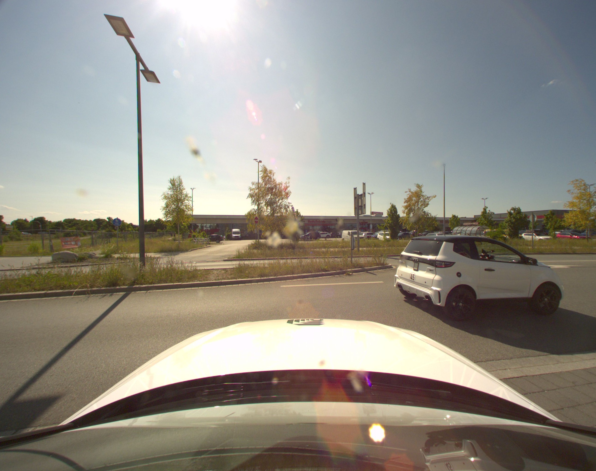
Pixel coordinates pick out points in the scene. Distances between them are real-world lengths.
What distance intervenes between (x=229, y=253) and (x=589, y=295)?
52.9 ft

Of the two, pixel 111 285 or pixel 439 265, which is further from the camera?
pixel 111 285

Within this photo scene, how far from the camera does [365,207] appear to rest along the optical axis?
14740 mm

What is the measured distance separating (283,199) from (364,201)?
30.0 feet

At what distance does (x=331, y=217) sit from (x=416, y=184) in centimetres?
4423

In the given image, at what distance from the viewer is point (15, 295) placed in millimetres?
5333

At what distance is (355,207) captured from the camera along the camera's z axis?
1645 cm

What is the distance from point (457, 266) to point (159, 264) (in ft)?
29.4

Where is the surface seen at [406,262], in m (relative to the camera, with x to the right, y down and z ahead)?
(1.83, 0.49, 3.91)

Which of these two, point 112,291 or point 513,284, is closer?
point 513,284

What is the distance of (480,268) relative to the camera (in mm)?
3979

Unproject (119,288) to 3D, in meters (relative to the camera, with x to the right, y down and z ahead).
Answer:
(-4.74, 1.38, 5.79)

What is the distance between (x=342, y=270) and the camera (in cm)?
795

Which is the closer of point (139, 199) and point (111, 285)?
point (111, 285)

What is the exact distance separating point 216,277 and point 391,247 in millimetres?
5282

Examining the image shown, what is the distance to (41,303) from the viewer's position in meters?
4.92

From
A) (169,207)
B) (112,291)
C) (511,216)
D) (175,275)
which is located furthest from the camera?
(511,216)

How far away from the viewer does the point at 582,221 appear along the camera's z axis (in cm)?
2376

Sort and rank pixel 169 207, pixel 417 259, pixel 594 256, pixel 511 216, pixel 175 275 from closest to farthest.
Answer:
pixel 417 259
pixel 175 275
pixel 594 256
pixel 169 207
pixel 511 216

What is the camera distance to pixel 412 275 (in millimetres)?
3872

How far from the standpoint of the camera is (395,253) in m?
4.33

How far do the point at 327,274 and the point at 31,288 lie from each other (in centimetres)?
803

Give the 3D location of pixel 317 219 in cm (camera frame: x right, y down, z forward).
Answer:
(479, -447, 7089)
